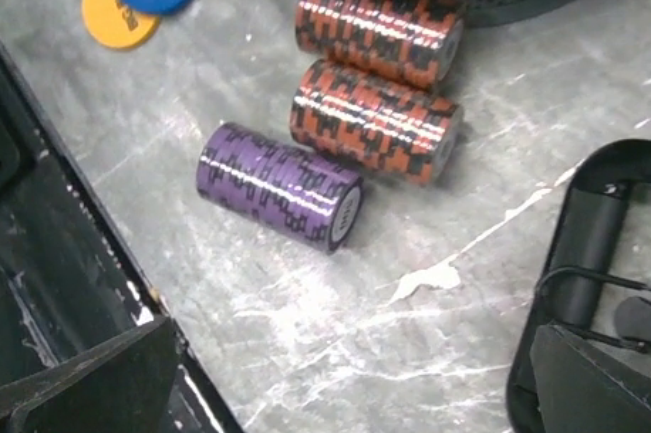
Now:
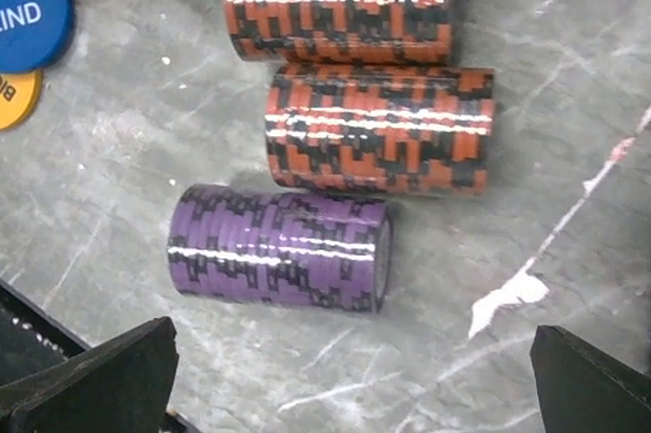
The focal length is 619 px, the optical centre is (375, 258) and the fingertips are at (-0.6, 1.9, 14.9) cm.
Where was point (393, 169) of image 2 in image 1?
[370, 146]
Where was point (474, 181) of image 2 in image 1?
[421, 171]
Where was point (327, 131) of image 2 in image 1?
[335, 108]
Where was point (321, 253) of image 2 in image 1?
[303, 189]
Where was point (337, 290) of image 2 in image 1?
[305, 218]
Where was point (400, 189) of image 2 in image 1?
[372, 165]
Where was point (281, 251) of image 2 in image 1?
[275, 180]
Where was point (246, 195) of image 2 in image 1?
[268, 138]
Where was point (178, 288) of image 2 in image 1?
[197, 189]
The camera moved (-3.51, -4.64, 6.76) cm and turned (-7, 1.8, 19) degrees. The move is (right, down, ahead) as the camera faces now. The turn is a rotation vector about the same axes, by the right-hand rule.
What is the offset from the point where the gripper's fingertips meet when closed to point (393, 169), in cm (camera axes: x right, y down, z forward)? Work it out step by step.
Same point in image 1: (370, 146)
Lens distortion: small
Without the rotation = (370, 146) rotated by (7, -1.8, -19) degrees = (300, 78)
Shift in x = 300 - 393 = -93 px
Pixels from centre = 300 - 375 = -75 px
Depth = (focal length * move right - pixels from centre * move ahead) / shift = (619 * (-3.51) - (-75) * 6.76) / (-93) = (-2172.69 - (-507)) / (-93) = -1665.69 / (-93) = 17.9 cm
Right of the camera = (x - centre x) * depth / focal length = (393 - 375) * 17.9 / 619 = 0.5 cm
Down from the camera = (y - centre y) * depth / focal length = (169 - 258) * 17.9 / 619 = -2.6 cm
Offset = (right, down, depth) - fingertips = (0.5, -2.6, 17.9) - (-0.6, 1.9, 14.9) = (1.1, -4.5, 3.0) cm
If I closed now, would that point be between the fingertips? no
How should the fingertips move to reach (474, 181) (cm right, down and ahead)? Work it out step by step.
Same point in image 1: (421, 171)
Lens distortion: small
Without the rotation = (421, 171) rotated by (7, -1.8, -19) degrees = (359, 86)
Shift in x = 359 - 474 = -115 px
Pixels from centre = 359 - 375 = -16 px
Depth = (focal length * move right - pixels from centre * move ahead) / shift = (619 * (-3.51) - (-16) * 6.76) / (-115) = (-2172.69 - (-108.16)) / (-115) = -2064.53 / (-115) = 18.0 cm
Right of the camera = (x - centre x) * depth / focal length = (474 - 375) * 18.0 / 619 = 2.9 cm
Down from the camera = (y - centre y) * depth / focal length = (181 - 258) * 18.0 / 619 = -2.2 cm
Offset = (right, down, depth) - fingertips = (2.9, -2.2, 18.0) - (-0.6, 1.9, 14.9) = (3.5, -4.1, 3.1) cm
If I closed now, would that point be between the fingertips? no
